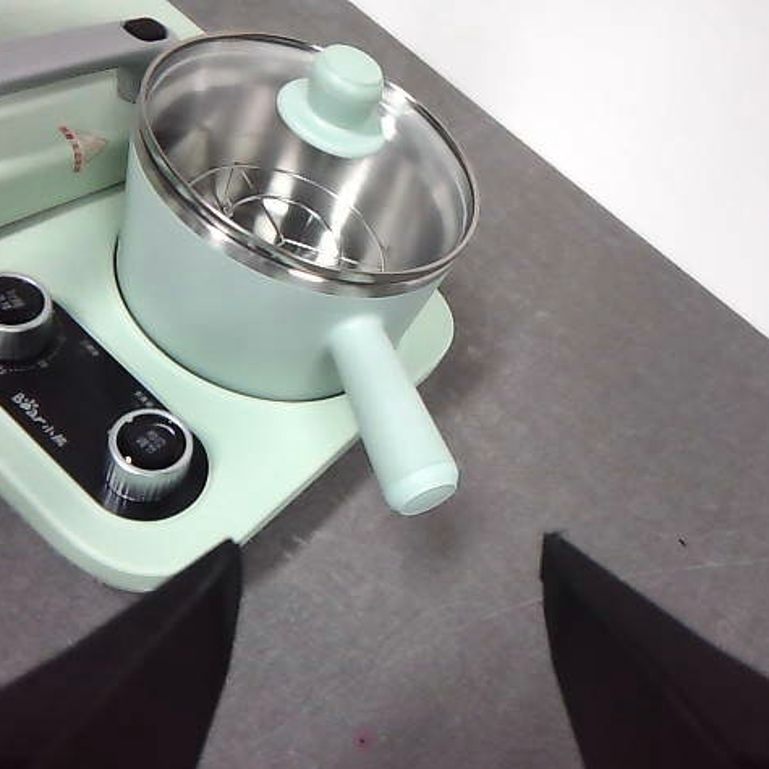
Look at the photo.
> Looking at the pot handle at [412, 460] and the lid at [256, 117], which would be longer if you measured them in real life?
The lid.
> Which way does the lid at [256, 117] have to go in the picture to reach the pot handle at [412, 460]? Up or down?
Down.
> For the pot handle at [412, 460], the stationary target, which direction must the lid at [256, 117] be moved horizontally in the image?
Right.
